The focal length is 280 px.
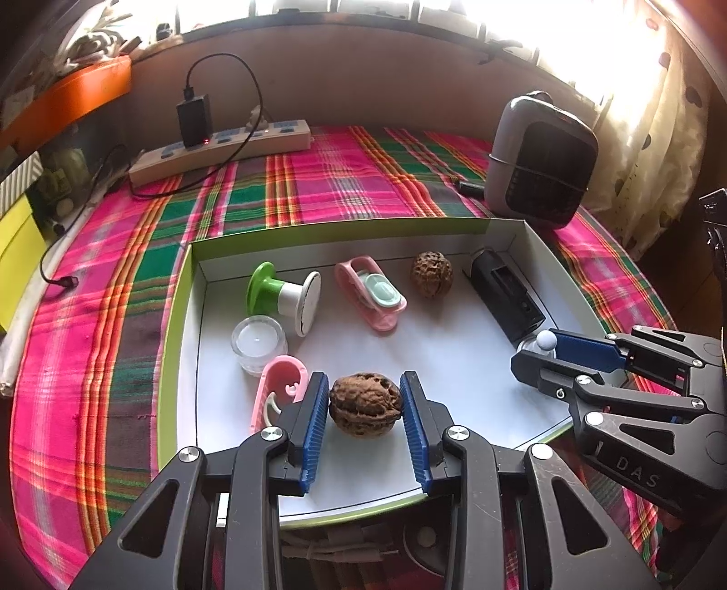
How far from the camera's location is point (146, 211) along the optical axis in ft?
0.720

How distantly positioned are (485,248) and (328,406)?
146 mm

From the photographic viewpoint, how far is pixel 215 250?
14.8 cm

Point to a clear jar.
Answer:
[257,342]

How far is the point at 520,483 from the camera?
0.061 meters

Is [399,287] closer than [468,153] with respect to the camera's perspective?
Yes

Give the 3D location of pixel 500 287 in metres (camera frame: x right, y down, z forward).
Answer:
(0.087, -0.013, 0.163)

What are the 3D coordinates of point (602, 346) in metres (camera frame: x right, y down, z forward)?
(0.132, 0.021, 0.112)

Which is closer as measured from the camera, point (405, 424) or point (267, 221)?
point (405, 424)

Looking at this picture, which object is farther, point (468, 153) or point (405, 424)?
point (468, 153)

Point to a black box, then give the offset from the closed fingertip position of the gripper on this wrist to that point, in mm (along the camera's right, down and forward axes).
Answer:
(505, 295), offset (89, -43, 29)

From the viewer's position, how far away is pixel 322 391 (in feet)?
0.342

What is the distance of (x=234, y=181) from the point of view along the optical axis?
25.6 centimetres

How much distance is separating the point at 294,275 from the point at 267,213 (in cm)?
8.2

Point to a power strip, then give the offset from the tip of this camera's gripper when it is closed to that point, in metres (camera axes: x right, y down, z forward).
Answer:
[218, 150], offset (-0.178, -0.229, 0.141)

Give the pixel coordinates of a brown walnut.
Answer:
[364, 403]

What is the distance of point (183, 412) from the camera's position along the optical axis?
0.101 meters

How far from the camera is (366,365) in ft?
0.470

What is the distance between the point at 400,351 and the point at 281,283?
2.85 inches

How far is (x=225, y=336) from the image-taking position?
0.471 ft

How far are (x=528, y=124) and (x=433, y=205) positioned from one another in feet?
0.412

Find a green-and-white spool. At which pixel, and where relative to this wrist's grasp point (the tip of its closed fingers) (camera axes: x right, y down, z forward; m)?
(284, 297), offset (-0.038, -0.040, 0.002)
